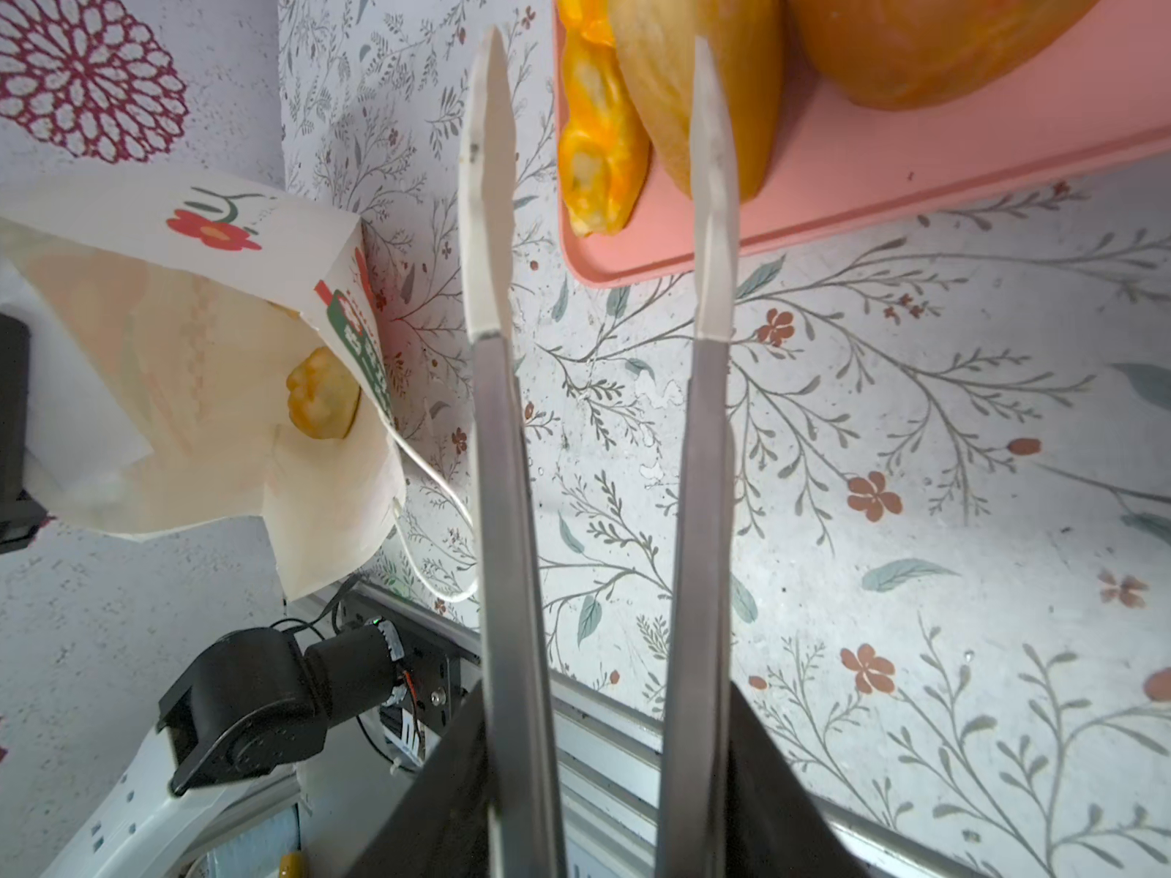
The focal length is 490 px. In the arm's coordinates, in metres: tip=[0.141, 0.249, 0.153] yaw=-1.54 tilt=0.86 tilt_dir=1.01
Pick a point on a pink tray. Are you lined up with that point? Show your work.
Pink tray: pixel (1166, 74)
Where the gripper would land, going straight down: (845, 554)
Gap right in the image ≈ 0.082 m
Gap up in the image ≈ 0.140 m
Image right, in the arm's axes = (cos(yaw), sin(yaw)) = (cos(-1.54), sin(-1.54)) = (0.031, -1.000)
Image up, in the arm's axes = (-sin(yaw), cos(yaw)) = (1.000, 0.031)
Move = gap right × image right + gap up × image up = 0.082 × (0.031, -1.000) + 0.140 × (1.000, 0.031) = (0.143, -0.078) m
Goal = tip + move = (0.141, 0.249) + (0.143, -0.078) = (0.284, 0.171) m
Length of the move = √(0.143² + (-0.078)²) = 0.163 m
Lined up (within 0.02 m)? 0.163 ≥ 0.02, so no
